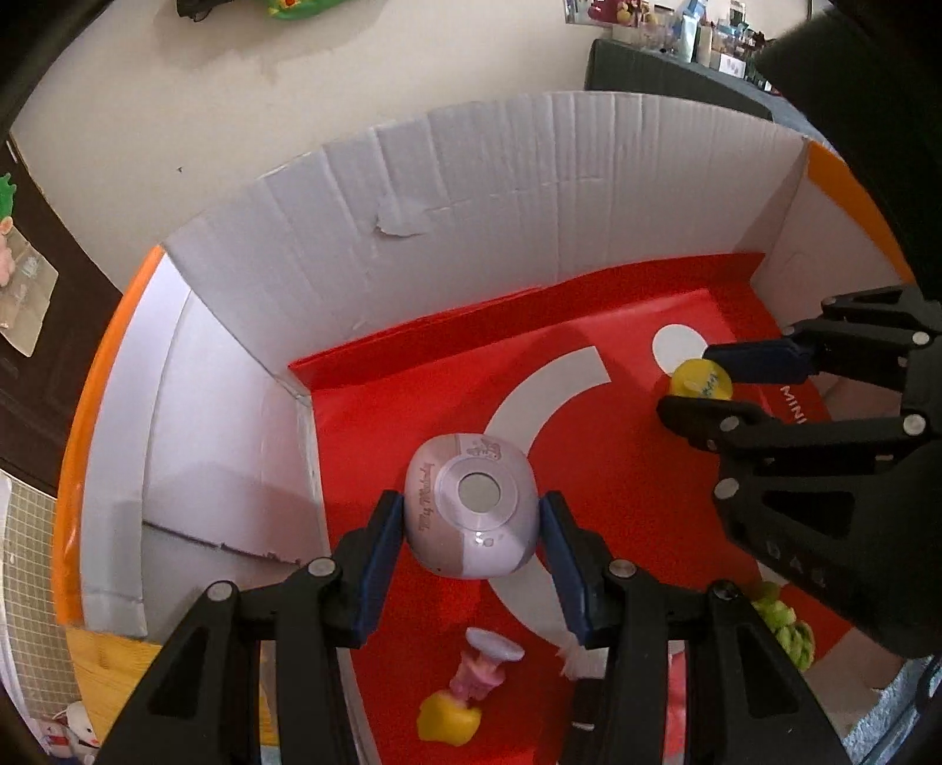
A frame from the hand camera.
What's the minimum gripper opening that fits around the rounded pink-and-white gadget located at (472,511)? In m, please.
0.042 m
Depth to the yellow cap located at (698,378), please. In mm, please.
134 mm
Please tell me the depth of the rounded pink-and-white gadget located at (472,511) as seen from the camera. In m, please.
0.106 m
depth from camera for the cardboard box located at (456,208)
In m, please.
0.109 m
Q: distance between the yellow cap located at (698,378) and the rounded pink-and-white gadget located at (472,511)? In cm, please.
11.1 cm
